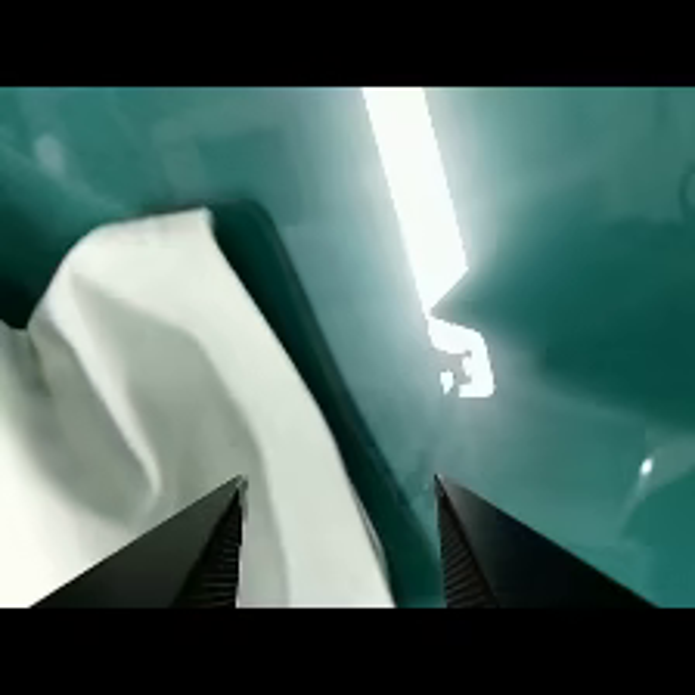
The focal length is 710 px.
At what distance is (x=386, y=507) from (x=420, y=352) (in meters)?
0.055

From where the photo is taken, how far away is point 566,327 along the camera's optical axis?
0.558 ft

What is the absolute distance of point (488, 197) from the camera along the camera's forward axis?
0.166 meters

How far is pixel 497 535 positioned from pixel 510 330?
0.065 m

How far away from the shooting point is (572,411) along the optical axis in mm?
178

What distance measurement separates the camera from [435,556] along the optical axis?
219 mm

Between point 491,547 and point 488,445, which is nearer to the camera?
point 491,547

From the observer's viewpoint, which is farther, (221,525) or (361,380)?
(361,380)

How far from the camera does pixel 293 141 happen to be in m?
0.183

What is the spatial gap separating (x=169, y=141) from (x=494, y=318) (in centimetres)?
10.2

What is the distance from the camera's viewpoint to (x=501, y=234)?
0.168 metres

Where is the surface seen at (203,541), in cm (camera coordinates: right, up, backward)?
(-1.8, -2.9, -13.2)

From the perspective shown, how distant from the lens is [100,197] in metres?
0.220

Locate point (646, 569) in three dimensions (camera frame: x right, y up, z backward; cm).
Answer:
(9.1, -4.8, -18.7)

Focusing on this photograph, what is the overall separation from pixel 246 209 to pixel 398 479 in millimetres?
90

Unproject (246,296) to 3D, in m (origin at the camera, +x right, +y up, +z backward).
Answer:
(-0.015, 0.025, -0.197)

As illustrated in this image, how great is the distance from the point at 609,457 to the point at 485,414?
1.26 inches

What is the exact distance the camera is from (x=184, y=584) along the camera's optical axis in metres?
0.122

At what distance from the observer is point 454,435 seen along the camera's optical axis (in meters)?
0.197

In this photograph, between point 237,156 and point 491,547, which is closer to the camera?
point 491,547

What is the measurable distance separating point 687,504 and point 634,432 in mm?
22
